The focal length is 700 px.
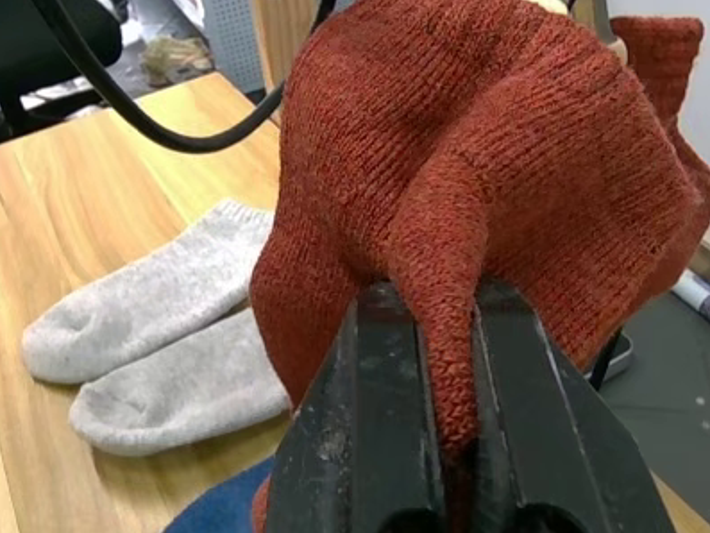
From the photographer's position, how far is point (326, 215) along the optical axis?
0.10 metres

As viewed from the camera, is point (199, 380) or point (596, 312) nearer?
point (596, 312)

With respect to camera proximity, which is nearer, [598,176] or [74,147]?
[598,176]

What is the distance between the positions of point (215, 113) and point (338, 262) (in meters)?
0.51

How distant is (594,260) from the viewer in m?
0.10

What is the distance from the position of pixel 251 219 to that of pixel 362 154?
0.36 meters

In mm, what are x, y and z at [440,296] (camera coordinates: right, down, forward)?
(10, 3, 79)

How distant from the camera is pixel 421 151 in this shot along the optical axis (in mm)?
100

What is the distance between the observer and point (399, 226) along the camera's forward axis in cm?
9.0

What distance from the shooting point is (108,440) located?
328mm

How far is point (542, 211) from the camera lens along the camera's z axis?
0.10m

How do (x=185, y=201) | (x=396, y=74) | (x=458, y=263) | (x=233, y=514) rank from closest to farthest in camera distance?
1. (x=458, y=263)
2. (x=396, y=74)
3. (x=233, y=514)
4. (x=185, y=201)

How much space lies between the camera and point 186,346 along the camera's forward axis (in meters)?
0.38

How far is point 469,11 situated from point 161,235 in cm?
39.0

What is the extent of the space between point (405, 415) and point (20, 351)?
382mm

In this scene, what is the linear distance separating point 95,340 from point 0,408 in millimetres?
57

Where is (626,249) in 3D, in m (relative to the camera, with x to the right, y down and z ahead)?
(0.041, -0.003, 0.106)

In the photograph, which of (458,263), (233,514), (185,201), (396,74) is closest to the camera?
(458,263)

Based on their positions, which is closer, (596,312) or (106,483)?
(596,312)

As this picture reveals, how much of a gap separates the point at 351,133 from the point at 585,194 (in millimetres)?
34

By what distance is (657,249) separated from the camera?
0.357 feet

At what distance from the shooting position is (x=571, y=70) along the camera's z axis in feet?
0.31

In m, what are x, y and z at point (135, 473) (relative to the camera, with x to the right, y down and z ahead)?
(-0.101, 0.095, 0.331)
